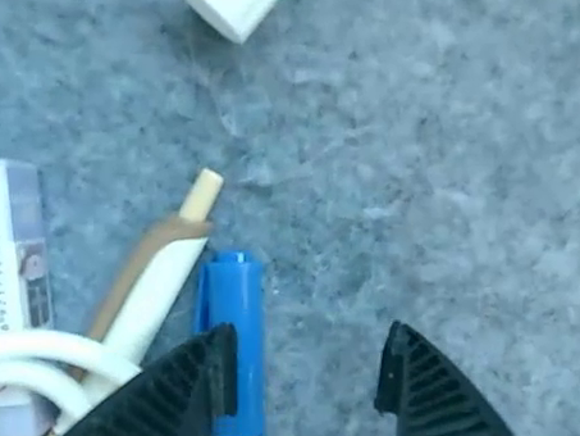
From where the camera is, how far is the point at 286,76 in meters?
0.132

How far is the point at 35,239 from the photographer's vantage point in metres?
0.131

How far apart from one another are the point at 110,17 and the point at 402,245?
85mm

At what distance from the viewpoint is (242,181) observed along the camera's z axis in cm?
13.3

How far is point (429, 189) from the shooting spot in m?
0.132

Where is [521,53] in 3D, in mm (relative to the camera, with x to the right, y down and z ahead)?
(51, -37, 131)

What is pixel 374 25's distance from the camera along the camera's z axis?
131 millimetres

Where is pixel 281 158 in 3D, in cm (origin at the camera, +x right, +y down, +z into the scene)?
(-0.2, -1.4, 13.3)

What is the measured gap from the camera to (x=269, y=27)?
13.2cm

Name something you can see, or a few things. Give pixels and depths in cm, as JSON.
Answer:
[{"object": "blue pen", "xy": [249, 364], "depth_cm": 12.9}, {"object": "beige pen", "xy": [154, 287], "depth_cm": 12.6}]

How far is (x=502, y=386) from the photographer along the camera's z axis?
0.132 metres

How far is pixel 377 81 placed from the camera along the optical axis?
132 millimetres

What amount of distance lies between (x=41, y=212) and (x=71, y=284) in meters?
0.018

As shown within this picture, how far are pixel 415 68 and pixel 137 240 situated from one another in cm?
7.5

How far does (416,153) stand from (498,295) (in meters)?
0.037
